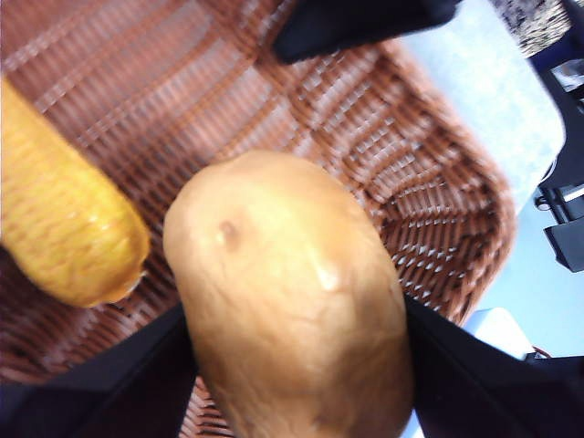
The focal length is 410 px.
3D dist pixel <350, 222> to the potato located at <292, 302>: 0.029 metres.
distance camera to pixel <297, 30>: 0.193 metres.
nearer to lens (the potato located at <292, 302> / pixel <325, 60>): The potato located at <292, 302>.
